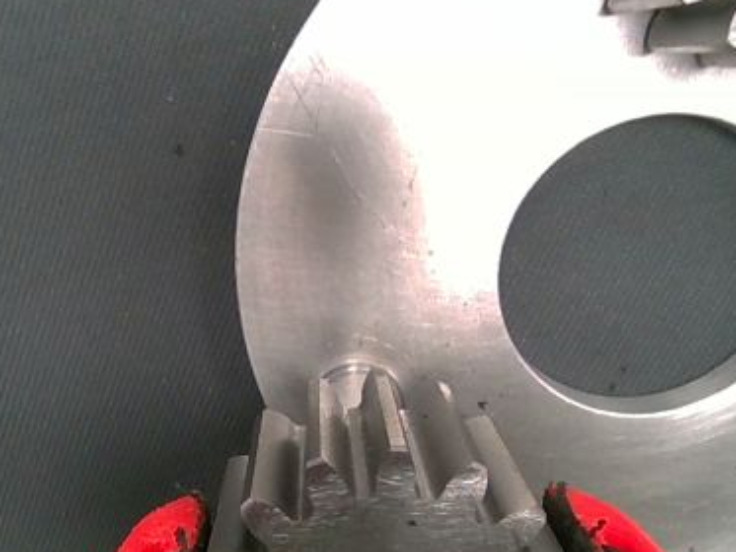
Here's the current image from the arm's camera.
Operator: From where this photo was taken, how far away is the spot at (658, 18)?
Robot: 0.116 meters
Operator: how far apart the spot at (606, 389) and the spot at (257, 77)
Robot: 0.083 meters
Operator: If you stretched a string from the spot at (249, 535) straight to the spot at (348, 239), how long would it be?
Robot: 0.057 meters
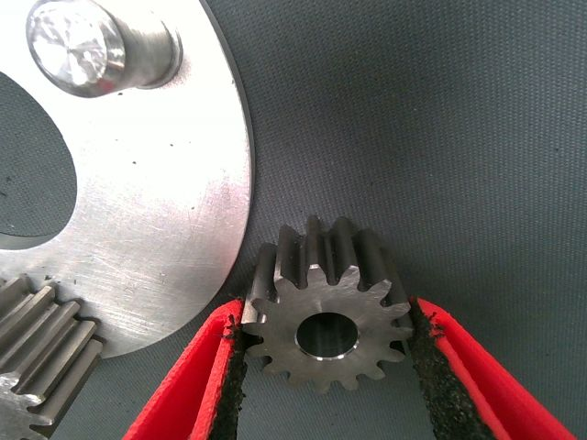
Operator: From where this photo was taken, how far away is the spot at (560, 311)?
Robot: 0.112 meters
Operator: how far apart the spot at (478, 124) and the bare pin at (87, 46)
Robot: 0.083 meters
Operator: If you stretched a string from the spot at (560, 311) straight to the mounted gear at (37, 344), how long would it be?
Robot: 0.153 meters
